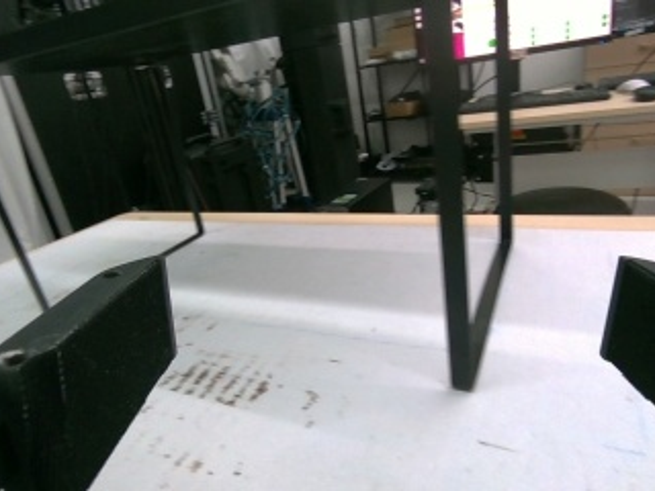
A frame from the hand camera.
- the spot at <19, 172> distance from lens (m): 1.66
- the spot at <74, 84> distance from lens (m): 1.89
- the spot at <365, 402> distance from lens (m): 0.24
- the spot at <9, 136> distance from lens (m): 1.64
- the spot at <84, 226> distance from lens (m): 1.96
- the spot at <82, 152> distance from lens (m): 1.94
